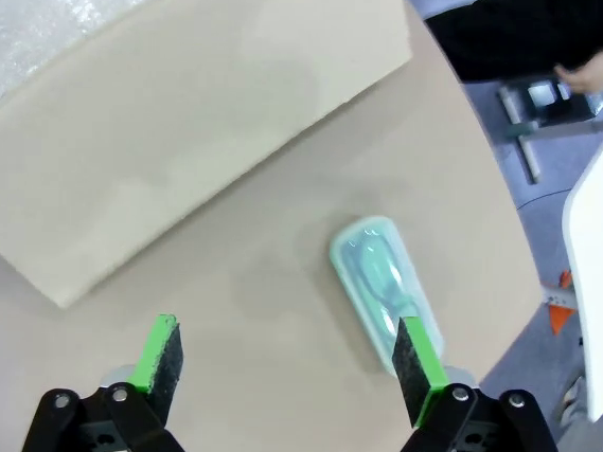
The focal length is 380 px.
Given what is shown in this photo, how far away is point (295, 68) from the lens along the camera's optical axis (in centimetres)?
24.8

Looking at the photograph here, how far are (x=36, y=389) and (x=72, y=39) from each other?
0.279m

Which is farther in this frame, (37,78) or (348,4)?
(348,4)

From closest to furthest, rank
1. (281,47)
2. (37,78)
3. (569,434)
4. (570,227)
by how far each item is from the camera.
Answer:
(37,78) < (281,47) < (570,227) < (569,434)

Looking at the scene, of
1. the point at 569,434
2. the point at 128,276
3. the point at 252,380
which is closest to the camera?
the point at 128,276

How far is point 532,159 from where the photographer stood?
1606mm

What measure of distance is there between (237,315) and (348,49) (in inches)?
8.86

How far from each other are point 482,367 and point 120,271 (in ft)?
1.343

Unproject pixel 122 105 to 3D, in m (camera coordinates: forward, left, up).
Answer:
(0.189, 0.099, 0.067)

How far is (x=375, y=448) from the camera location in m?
0.359

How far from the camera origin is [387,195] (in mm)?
341

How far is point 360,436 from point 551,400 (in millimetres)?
2171

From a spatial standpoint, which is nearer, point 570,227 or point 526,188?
point 570,227

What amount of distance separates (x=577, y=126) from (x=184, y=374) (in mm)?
1787

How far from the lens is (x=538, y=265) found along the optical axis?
1.700 metres

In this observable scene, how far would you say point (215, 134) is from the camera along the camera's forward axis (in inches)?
9.29

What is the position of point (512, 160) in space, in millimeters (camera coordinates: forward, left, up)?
(1586, -984, 308)

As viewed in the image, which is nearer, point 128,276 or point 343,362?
point 128,276

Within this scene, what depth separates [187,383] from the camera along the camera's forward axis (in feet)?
0.940

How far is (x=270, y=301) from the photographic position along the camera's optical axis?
0.308 metres

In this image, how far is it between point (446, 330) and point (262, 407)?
207 mm

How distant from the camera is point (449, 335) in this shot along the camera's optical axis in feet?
1.252

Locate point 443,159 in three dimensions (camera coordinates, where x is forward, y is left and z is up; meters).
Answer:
(0.364, -0.143, 0.067)
